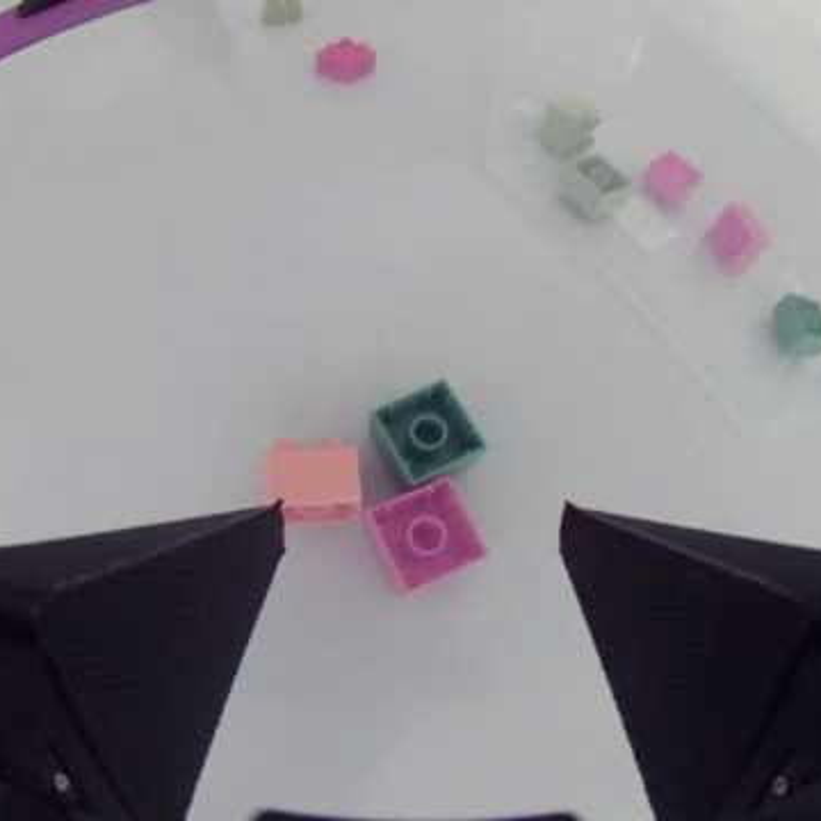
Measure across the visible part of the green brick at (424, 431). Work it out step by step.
True span ≈ 3.2 cm
Opposite edges: (406, 394), (444, 472)
Span in pixels = √((444 - 406)² + (472 - 394)²) = 87 px
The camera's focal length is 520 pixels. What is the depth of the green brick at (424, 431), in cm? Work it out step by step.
Depth = focal length × true span / span in pixels = 520 × 3.2 / 87 = 19.1 cm
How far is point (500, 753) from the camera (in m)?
0.15
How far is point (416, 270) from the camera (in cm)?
24.8
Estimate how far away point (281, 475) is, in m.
0.16
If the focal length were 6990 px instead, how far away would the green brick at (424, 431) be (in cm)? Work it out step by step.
Depth = focal length × true span / span in pixels = 6990 × 3.2 / 87 = 257.1 cm
